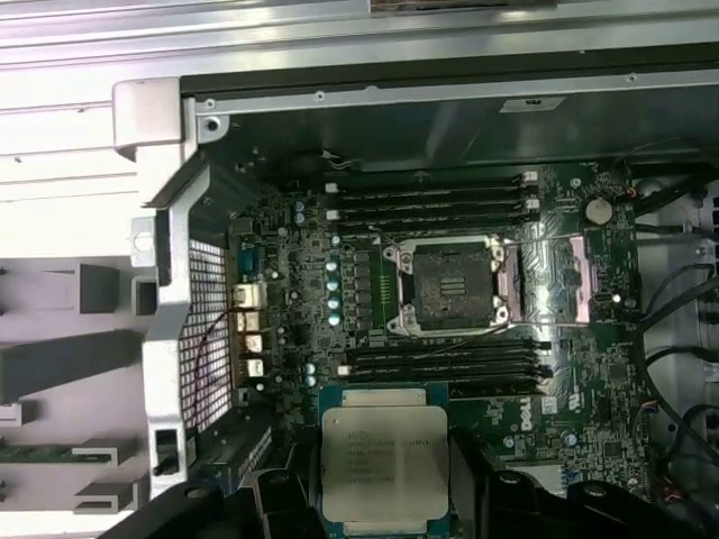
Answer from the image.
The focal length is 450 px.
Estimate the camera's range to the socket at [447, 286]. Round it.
About 34 cm.

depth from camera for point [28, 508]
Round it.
Somewhere near 36 cm.

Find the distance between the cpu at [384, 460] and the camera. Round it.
Depth: 15 cm.

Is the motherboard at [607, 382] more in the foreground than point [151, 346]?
no

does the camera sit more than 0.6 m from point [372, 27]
no

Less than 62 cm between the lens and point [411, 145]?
yes

